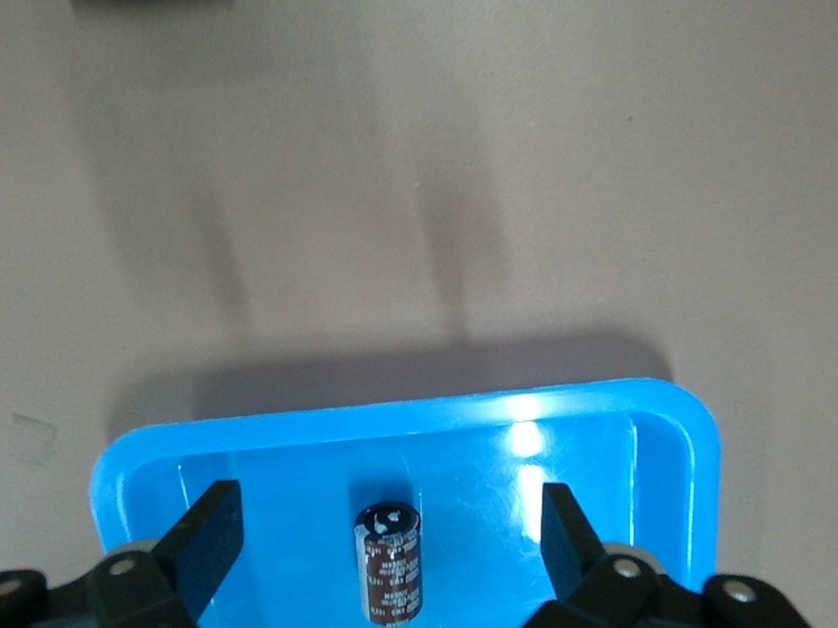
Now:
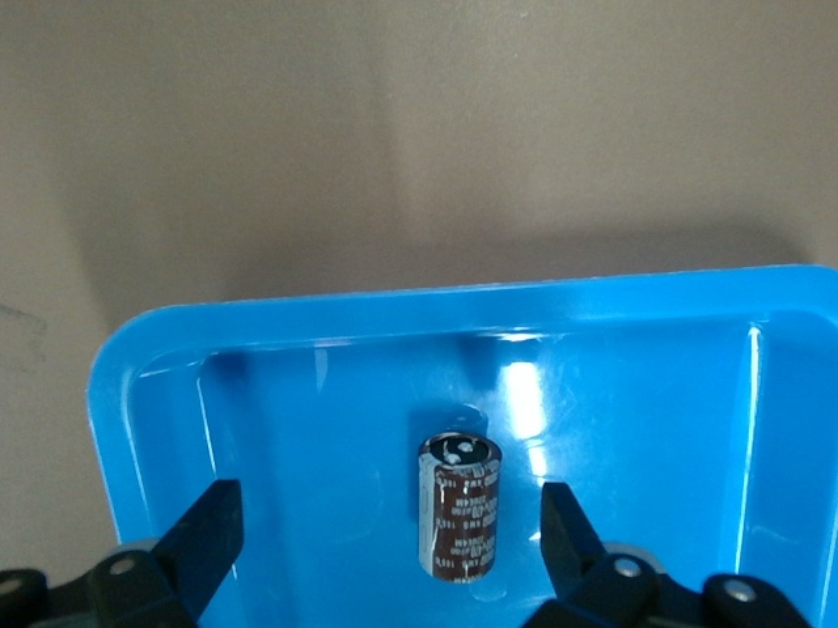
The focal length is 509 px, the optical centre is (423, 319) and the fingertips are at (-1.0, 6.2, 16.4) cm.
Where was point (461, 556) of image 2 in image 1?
[390, 606]
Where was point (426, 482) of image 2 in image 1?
[359, 548]
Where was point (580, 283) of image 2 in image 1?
[488, 397]
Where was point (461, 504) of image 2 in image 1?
[386, 566]
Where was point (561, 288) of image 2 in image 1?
[473, 401]
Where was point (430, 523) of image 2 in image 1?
[365, 581]
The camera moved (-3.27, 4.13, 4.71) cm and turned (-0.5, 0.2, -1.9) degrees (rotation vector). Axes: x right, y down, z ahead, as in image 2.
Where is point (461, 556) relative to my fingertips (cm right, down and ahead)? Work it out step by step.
Same point in image 1: (390, 606)
Lens distortion: small
With the camera's turn undone = (390, 606) rotated by (0.5, -0.2, 1.9) degrees = (379, 599)
Disparity in x = 379 - 461 = -82 px
Pixels from centre = 379 - 423 = -44 px
Depth = (focal length * move right - pixels from centre * move ahead) / disparity = (509 * (-3.27) - (-44) * 4.71) / (-82) = (-1664.43 - (-207.24)) / (-82) = -1457.19 / (-82) = 17.8 cm
Right of the camera = (x - centre x) * depth / focal length = (461 - 423) * 17.8 / 509 = 1.3 cm
Down from the camera = (y - centre y) * depth / focal length = (556 - 319) * 17.8 / 509 = 8.3 cm
From the fingertips = (right, down, depth) - fingertips = (1.3, 8.3, 17.8) - (-1.0, 6.2, 16.4) = (2.3, 2.1, 1.4) cm
Between the fingers? no
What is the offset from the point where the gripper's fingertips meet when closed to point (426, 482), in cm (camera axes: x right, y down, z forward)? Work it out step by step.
Same point in image 1: (359, 548)
Lens distortion: small
With the camera's turn undone = (359, 548) rotated by (0.5, -0.2, 1.9) degrees = (350, 541)
Disparity in x = 350 - 426 = -76 px
Pixels from centre = 350 - 423 = -73 px
Depth = (focal length * move right - pixels from centre * move ahead) / disparity = (509 * (-3.27) - (-73) * 4.71) / (-76) = (-1664.43 - (-343.83)) / (-76) = -1320.6 / (-76) = 17.4 cm
Right of the camera = (x - centre x) * depth / focal length = (426 - 423) * 17.4 / 509 = 0.1 cm
Down from the camera = (y - centre y) * depth / focal length = (482 - 319) * 17.4 / 509 = 5.6 cm
From the fingertips = (right, down, depth) - fingertips = (0.1, 5.6, 17.4) - (-1.0, 6.2, 16.4) = (1.1, -0.6, 1.0) cm
Between the fingers? maybe
